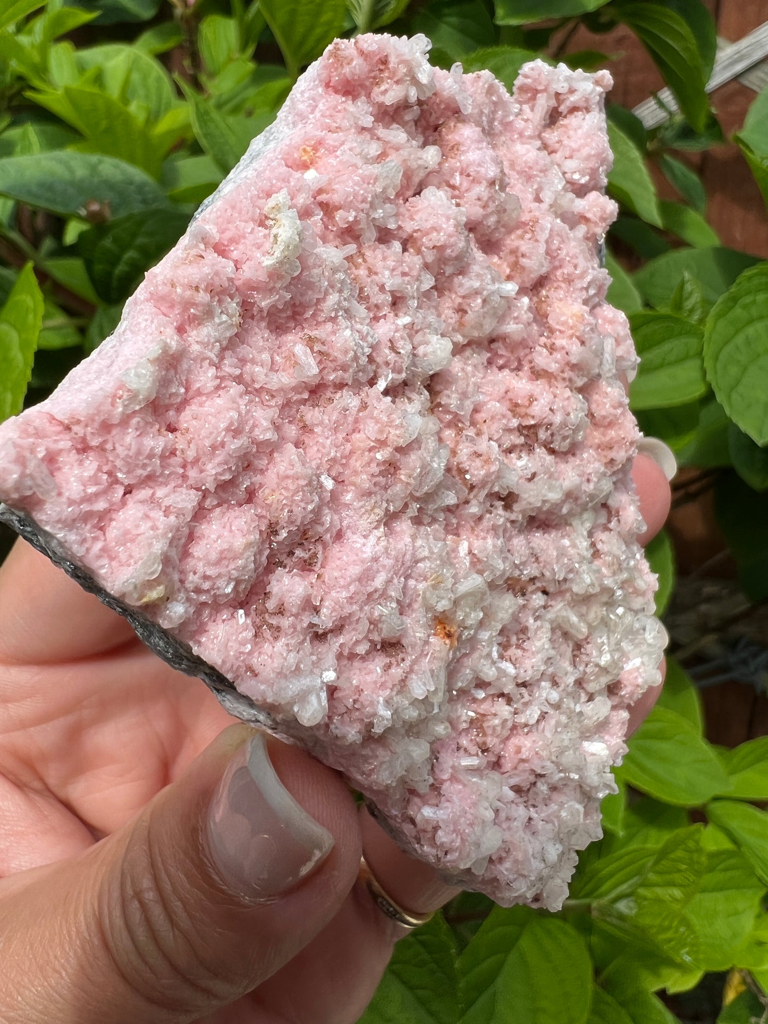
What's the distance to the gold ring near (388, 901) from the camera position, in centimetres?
15.7 centimetres

